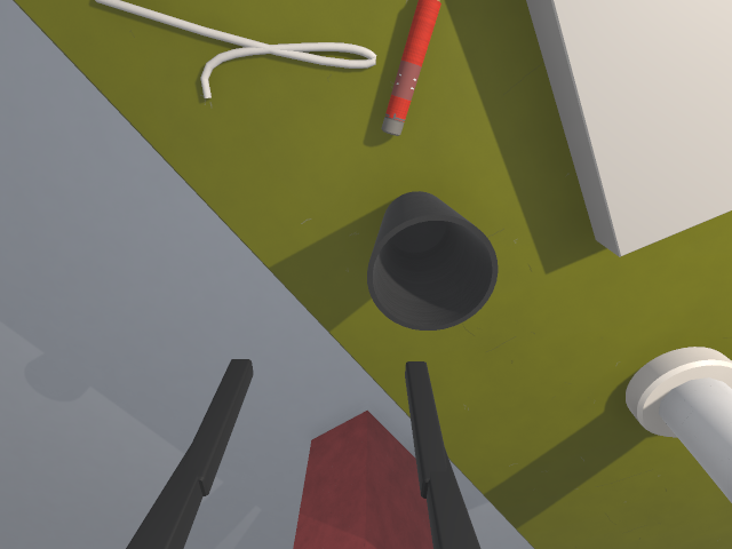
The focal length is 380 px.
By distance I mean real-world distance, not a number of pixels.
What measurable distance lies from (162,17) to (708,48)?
29.9 centimetres

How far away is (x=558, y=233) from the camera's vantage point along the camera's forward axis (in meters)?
0.281

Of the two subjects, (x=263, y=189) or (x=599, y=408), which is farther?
(x=599, y=408)

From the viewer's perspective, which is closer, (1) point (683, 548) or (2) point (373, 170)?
(2) point (373, 170)

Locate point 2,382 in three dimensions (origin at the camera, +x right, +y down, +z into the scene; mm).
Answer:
(-1270, 378, 1334)

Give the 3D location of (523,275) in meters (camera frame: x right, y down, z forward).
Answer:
(0.122, 0.000, 0.297)

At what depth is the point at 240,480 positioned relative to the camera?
1.558m

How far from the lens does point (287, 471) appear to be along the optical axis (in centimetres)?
152.8

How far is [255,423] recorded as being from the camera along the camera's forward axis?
1.408 metres

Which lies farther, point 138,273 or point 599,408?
point 138,273

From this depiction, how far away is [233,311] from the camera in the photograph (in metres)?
1.187

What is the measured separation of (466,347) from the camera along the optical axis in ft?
1.080

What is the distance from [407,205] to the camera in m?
0.226

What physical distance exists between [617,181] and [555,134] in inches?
1.92

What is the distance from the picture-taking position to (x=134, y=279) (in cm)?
114.0

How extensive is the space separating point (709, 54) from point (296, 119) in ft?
0.760

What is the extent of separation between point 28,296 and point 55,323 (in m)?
0.108
